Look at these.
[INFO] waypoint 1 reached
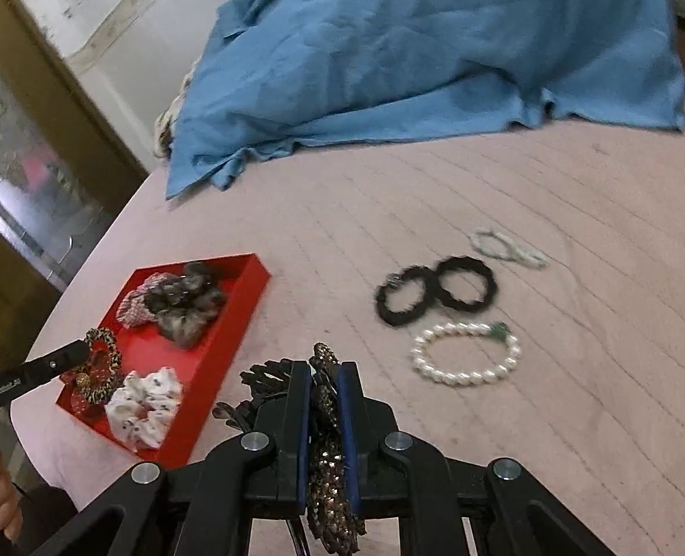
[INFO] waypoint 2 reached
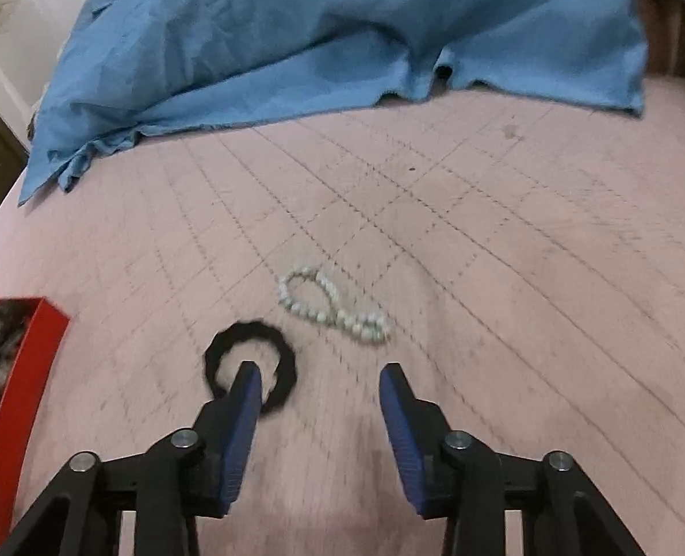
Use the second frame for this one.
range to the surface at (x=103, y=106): 388 mm
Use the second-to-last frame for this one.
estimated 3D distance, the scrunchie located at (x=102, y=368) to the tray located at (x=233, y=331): 180 mm
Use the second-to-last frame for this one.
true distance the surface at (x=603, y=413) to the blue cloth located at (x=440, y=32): 464 mm
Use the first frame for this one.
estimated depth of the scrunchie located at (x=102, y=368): 328 mm
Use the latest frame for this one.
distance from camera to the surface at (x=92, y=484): 51 mm
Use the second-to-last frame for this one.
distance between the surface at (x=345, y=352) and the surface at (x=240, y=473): 216 mm
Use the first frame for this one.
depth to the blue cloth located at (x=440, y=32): 378 mm
